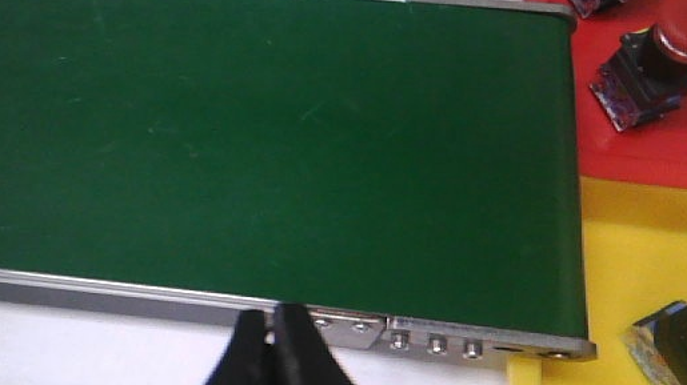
Laterally, the red tray @ (658,153) lies away from the gripper tips by 20 centimetres to the right.
The along-axis distance from the fingertips to the red tray @ (658,153) works out to 23 centimetres.
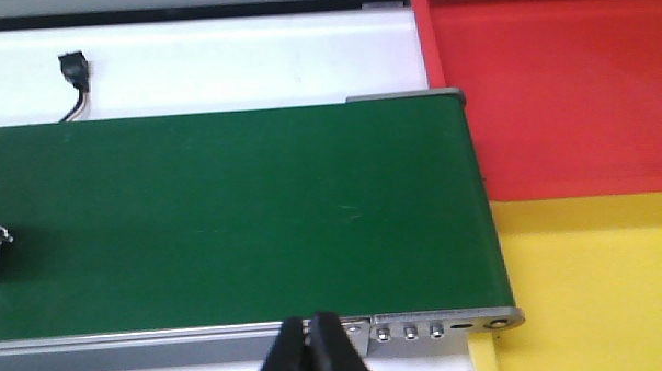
Laterally, the red tray @ (548,43) lies away from the gripper tips by 20 centimetres to the right.
The along-axis distance from the fingertips to the red tray @ (548,43) works out to 39 centimetres.
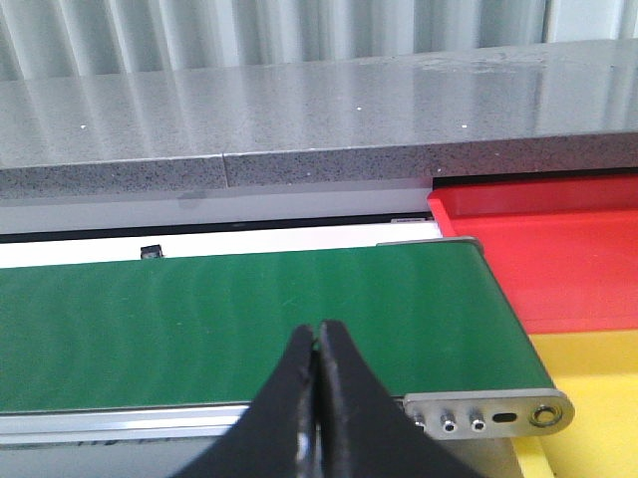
Laterally, the red tray @ (559,238) lies away from the gripper tips by 24 centimetres to the right.
The along-axis distance from the fingertips to the red tray @ (559,238) works out to 36 centimetres.
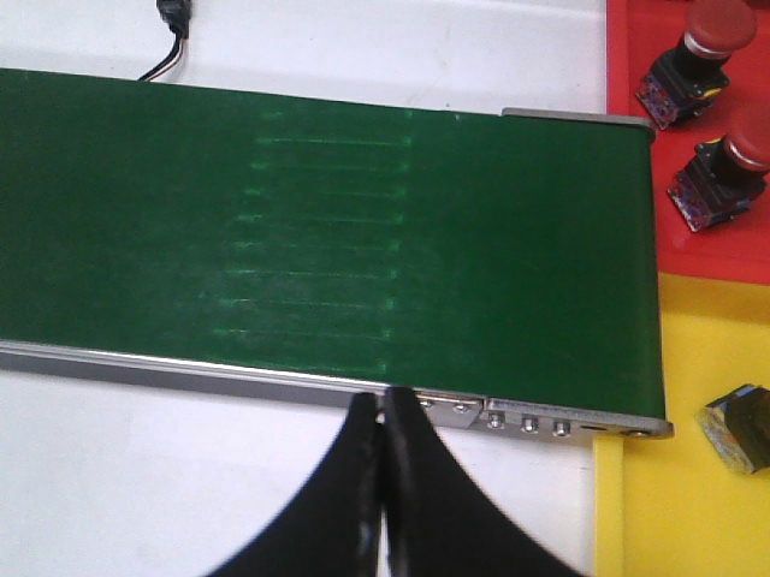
Laterally, the red mushroom-head button @ (723,24) lies away from the gripper tips by 18 centimetres to the right.
The along-axis distance from the fingertips to the red tray @ (730,251) works out to 24 centimetres.
